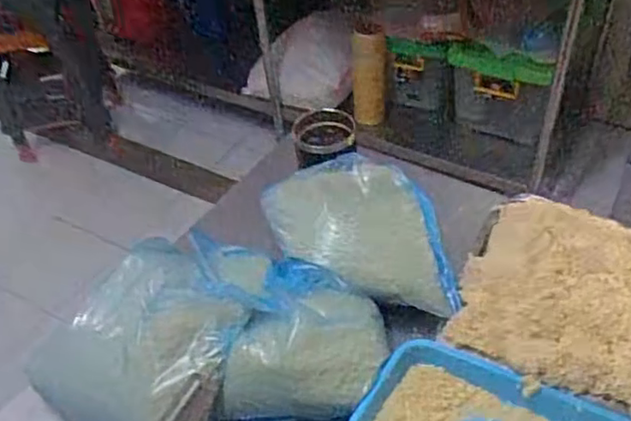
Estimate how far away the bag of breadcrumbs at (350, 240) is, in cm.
78.1
